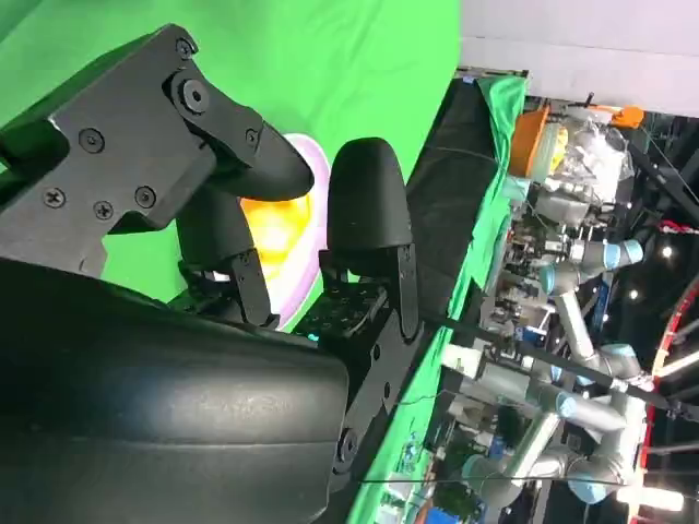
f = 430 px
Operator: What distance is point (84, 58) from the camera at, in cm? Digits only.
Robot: 20.6
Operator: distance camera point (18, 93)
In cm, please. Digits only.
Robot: 18.8
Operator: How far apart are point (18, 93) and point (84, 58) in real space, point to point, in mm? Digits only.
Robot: 35
